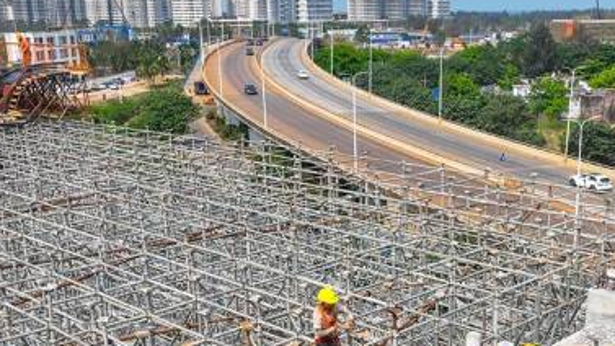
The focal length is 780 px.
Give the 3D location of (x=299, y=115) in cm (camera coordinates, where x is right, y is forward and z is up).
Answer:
(-60, 6532, 471)

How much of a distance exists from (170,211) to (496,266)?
362 inches

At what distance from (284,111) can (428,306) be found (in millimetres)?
53629

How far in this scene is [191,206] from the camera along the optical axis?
73.3 feet

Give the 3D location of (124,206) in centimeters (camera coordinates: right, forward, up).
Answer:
(-501, 2208, -95)

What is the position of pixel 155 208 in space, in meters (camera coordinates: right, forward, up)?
(-4.05, 21.41, -0.97)

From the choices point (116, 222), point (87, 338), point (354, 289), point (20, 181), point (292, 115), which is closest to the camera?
point (87, 338)

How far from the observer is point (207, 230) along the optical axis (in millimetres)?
18683

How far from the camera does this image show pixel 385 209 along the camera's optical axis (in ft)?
66.0

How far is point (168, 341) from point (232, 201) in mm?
7094

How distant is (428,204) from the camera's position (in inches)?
827

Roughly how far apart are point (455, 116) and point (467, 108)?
4.28 feet

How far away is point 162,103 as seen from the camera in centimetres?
6374

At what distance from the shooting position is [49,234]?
1954 centimetres

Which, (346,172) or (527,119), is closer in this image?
(346,172)

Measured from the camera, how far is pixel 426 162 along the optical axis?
48.2 meters

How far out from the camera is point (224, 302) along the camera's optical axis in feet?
52.0

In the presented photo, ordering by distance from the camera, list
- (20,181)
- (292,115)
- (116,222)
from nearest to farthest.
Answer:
(116,222) < (20,181) < (292,115)

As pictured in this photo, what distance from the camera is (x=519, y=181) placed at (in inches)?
1030

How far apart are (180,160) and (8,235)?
28.6 feet

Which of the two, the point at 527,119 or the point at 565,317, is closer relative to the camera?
the point at 565,317

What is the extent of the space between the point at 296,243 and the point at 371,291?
135 inches

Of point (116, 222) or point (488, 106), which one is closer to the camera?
point (116, 222)
